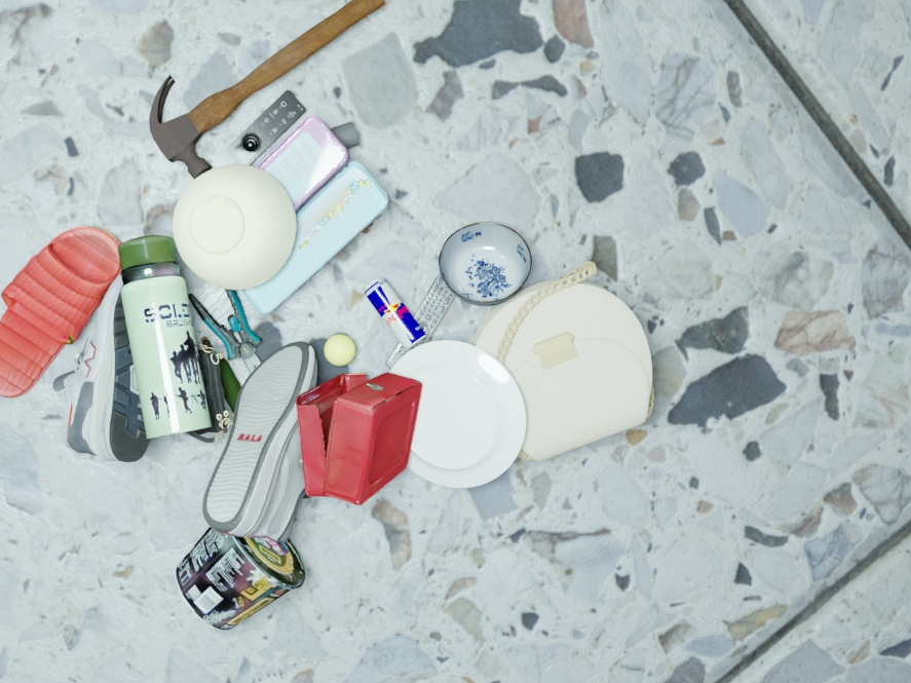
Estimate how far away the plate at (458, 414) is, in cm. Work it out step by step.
Edges: (457, 340), (457, 488)
True size across the view ≈ 18.2 cm
Size in pixels = 488 - 340 = 148 px
Focal length ≈ 940 px
Depth = focal length × true size / size in pixels = 940 × 18.2 / 148 = 115.6 cm
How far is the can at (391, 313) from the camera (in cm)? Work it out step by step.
Edges: (373, 281), (418, 344)
True size across the view ≈ 9.6 cm
Size in pixels = √((418 - 373)² + (344 - 281)²) = 77 px
Depth = focal length × true size / size in pixels = 940 × 9.6 / 77 = 117.2 cm
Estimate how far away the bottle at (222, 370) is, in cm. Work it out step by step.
Edges: (204, 336), (218, 411)
True size across the view ≈ 9.6 cm
Size in pixels = √((218 - 204)² + (411 - 336)²) = 76 px
Depth = focal length × true size / size in pixels = 940 × 9.6 / 76 = 118.7 cm
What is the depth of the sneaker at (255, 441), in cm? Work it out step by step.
Edges: (306, 342), (239, 536)
True size across the view ≈ 24.8 cm
Size in pixels = √((306 - 239)² + (536 - 342)²) = 205 px
Depth = focal length × true size / size in pixels = 940 × 24.8 / 205 = 113.7 cm
